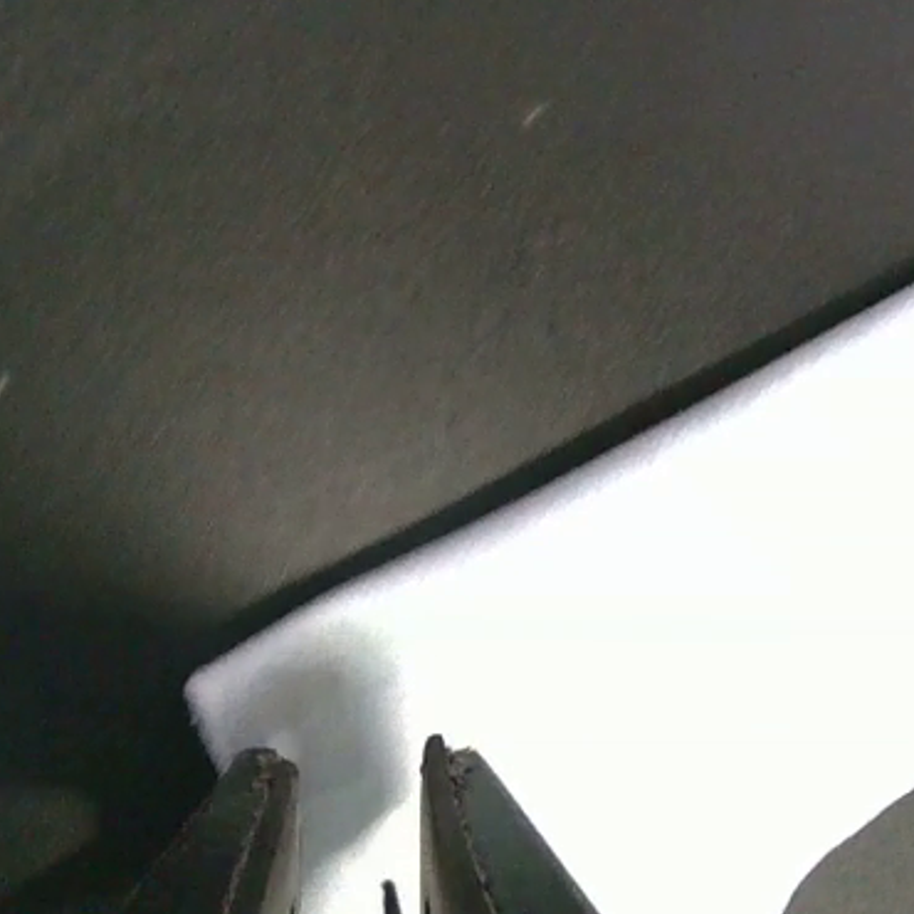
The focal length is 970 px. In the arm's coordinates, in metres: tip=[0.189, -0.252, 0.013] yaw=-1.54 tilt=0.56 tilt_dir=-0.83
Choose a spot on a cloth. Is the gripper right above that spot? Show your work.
Cloth: at (710, 648)
Where the gripper would land: (342, 779)
Offset right in the image ≈ 0.049 m
Offset up in the image ≈ 0.007 m
Image right, in the arm's axes = (cos(yaw), sin(yaw)) = (cos(-1.54), sin(-1.54)) = (0.031, -1.000)
Image up, in the arm's axes = (-sin(yaw), cos(yaw)) = (1.000, 0.031)
Move = offset right · image right + offset up · image up = 0.049 · (0.031, -1.000) + 0.007 · (1.000, 0.031) = (0.009, -0.049) m
Target = tip + move = (0.189, -0.252) + (0.009, -0.049) = (0.198, -0.301) m
Length of the move = √(0.009² + (-0.049)²) = 0.050 m
Lined up (within 0.02 m)? 0.050 ≥ 0.02, so no
